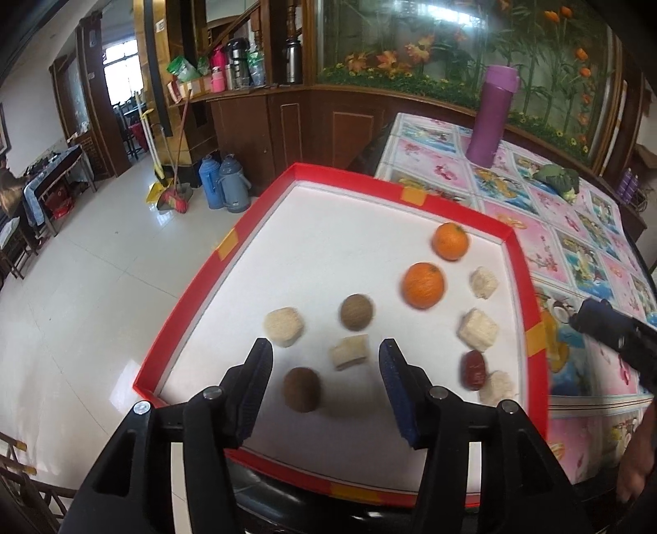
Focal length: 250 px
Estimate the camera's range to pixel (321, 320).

17.4 centimetres

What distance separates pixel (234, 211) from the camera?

155.9 centimetres

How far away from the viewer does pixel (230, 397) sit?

7.4 centimetres

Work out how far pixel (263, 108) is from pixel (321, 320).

139.8 centimetres

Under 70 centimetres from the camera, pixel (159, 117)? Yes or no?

No

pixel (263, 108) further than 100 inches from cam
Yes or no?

No

